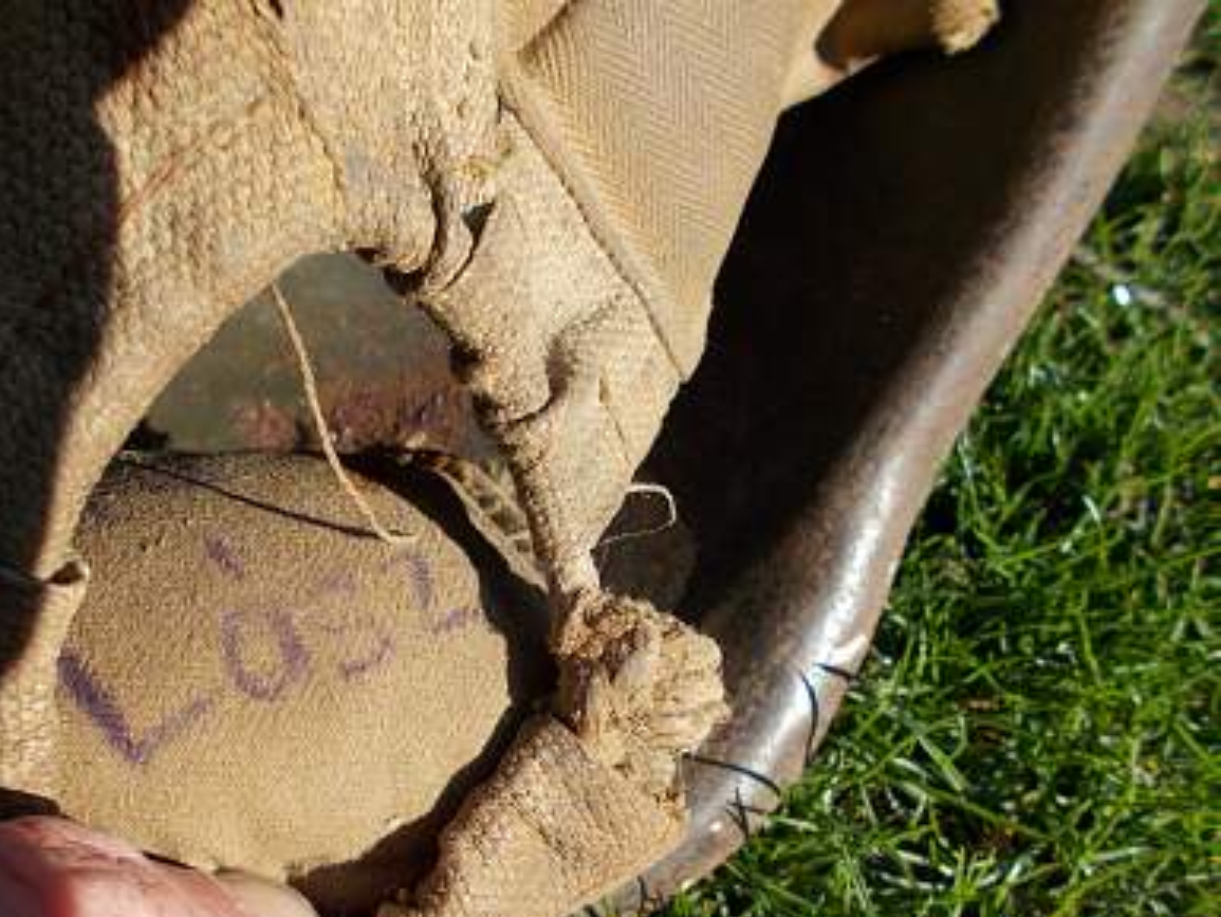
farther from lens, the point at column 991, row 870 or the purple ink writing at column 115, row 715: point at column 991, row 870
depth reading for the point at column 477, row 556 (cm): 28
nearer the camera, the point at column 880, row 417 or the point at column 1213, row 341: point at column 880, row 417
